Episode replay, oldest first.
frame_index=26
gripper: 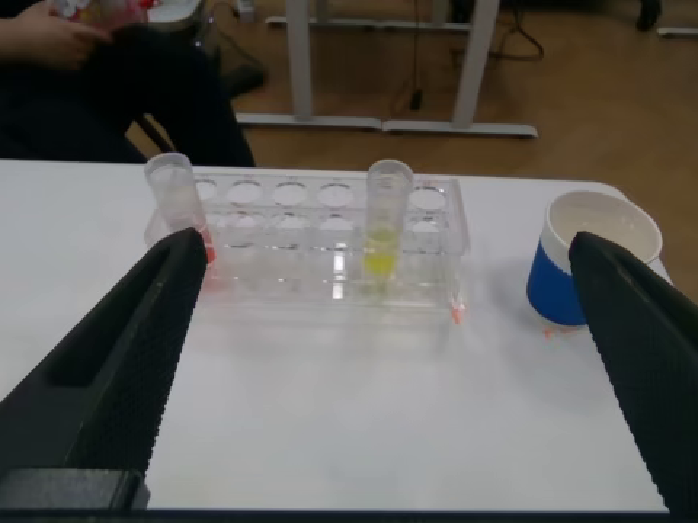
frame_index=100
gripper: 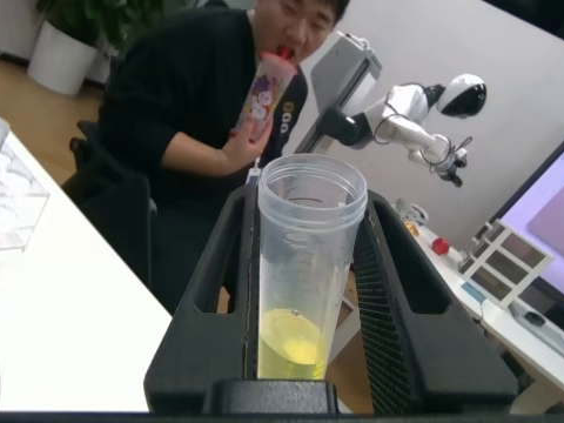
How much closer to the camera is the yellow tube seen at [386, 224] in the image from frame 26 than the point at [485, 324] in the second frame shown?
892 mm

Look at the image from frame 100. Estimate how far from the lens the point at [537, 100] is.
roughly 2583 mm

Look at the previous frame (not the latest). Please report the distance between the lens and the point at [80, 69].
roughly 944 mm

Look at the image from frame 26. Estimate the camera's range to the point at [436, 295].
roughly 381 mm

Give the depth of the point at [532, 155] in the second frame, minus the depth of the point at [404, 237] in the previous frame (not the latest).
2246 mm

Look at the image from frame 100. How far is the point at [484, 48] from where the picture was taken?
roughly 2718 mm

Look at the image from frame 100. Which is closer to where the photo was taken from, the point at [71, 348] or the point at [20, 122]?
the point at [71, 348]

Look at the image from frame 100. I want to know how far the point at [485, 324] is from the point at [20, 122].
roughly 2424 mm

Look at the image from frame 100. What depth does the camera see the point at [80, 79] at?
roughly 2817 mm

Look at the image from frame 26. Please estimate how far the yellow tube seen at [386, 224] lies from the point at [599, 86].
roughly 2168 mm

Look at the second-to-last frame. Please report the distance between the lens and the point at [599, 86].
roughly 2062 mm

